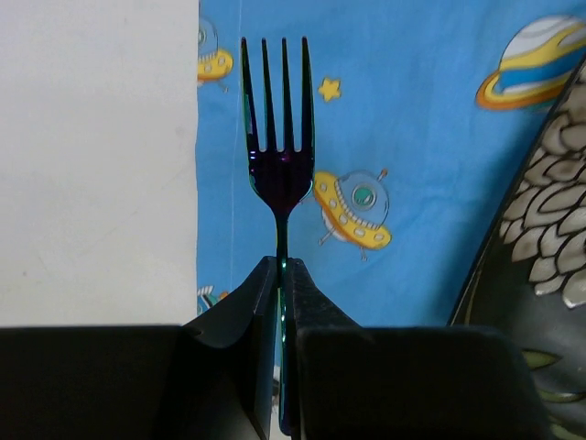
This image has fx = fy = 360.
How far does the camera sit from the dark fork seen at (x=282, y=176)?
13.0 cm.
What's the z-distance of the plate seen at (x=540, y=229) from the camera?
16.1 cm.
Tell me which of point (x=562, y=338) and point (x=267, y=168) sits nearer to the lens.
Point (x=267, y=168).
whats closer to the camera point (x=165, y=200) or point (x=39, y=212)
Point (x=165, y=200).
From where this photo was taken, how far away is point (x=99, y=88)?
24.7 cm.
Of point (x=457, y=71) and point (x=113, y=154), which one is farther from the camera?
Point (x=113, y=154).
